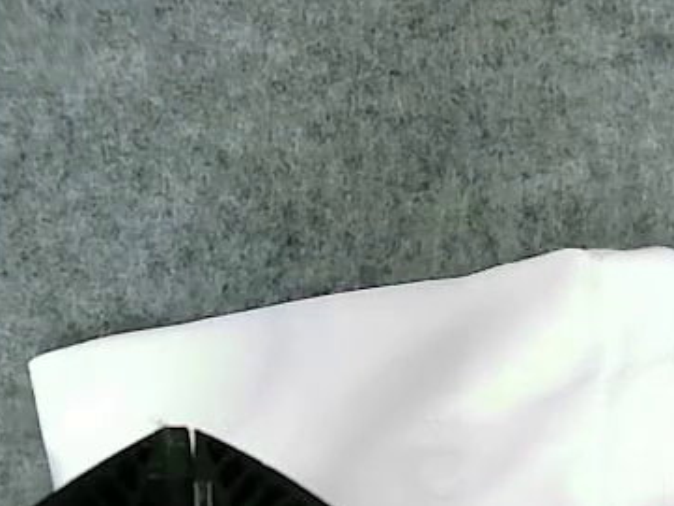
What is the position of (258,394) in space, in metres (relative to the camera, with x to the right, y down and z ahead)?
(-0.017, 0.032, 0.187)

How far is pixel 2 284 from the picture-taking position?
184 mm

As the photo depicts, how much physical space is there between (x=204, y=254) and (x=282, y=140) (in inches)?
1.33

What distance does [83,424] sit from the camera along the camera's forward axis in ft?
0.596

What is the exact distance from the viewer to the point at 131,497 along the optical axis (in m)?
0.110

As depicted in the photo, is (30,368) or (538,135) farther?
(538,135)

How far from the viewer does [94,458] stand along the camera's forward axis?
7.14 inches

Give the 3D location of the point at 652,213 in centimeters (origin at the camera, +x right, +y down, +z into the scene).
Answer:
(8.0, -1.0, 23.3)

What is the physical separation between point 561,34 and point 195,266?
0.111 metres

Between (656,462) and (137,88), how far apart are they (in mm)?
157

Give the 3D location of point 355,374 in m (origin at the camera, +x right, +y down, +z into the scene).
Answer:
(0.004, 0.028, 0.200)

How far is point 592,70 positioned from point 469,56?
33mm

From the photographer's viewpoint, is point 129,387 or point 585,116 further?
point 585,116

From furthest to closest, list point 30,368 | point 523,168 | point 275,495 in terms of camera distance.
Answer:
point 523,168
point 30,368
point 275,495

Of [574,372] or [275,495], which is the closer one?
[275,495]

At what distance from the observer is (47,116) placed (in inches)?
7.51

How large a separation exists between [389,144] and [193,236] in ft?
0.177

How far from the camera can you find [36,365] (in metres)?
0.182

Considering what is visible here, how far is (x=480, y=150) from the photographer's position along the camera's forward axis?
0.221 metres

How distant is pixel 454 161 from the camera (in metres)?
0.219

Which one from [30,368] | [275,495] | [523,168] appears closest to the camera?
[275,495]

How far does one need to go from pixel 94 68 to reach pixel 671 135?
5.83 inches

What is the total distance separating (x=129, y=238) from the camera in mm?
193
